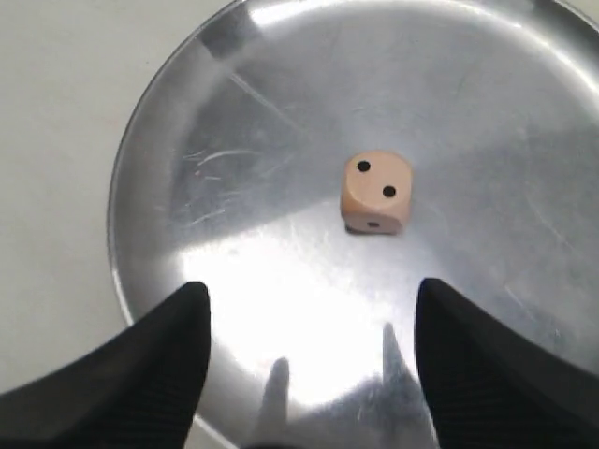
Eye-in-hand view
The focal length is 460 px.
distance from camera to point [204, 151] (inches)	9
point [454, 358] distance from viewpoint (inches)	4
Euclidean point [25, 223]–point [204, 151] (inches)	4
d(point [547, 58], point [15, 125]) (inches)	11
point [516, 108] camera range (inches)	9
